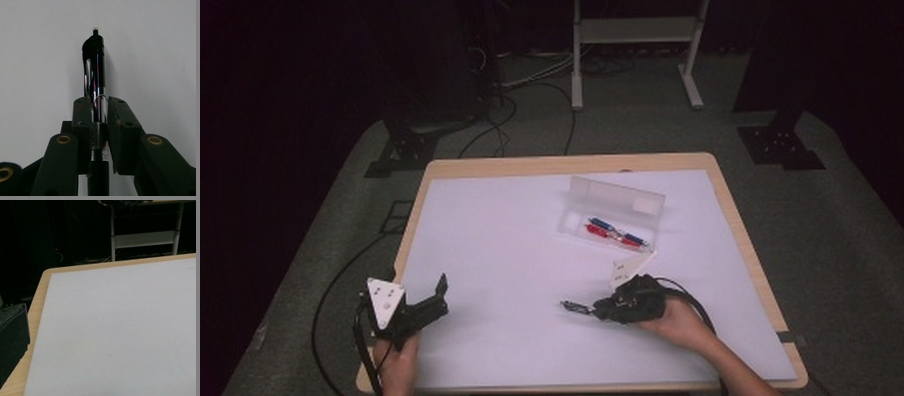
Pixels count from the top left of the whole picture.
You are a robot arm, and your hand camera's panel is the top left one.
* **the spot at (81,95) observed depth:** 15 centimeters.
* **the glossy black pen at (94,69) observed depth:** 11 centimeters.
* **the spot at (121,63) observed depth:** 16 centimeters.
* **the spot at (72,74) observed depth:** 16 centimeters.
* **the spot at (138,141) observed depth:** 7 centimeters.
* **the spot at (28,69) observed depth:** 16 centimeters.
